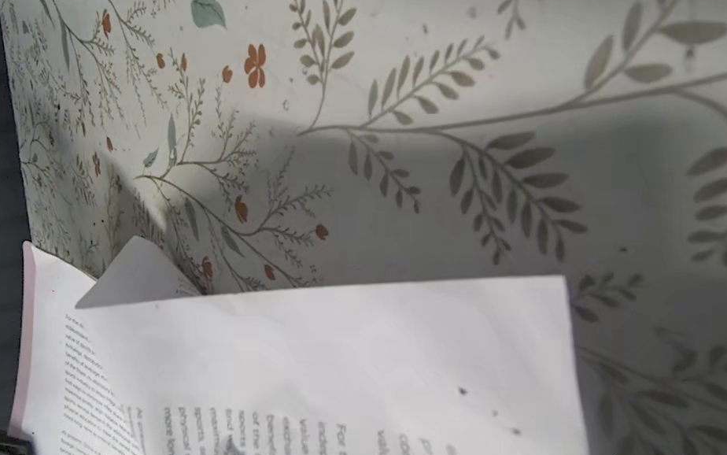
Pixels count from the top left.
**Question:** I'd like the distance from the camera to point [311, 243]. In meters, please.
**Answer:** roughly 0.204 metres

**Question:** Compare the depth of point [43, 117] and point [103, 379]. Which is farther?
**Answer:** point [43, 117]

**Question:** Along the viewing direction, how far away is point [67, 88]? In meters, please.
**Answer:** roughly 0.413 metres

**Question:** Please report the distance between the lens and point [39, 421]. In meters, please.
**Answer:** roughly 0.352 metres

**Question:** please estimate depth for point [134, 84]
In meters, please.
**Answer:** roughly 0.308 metres

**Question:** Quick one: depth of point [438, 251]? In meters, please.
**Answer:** roughly 0.157 metres

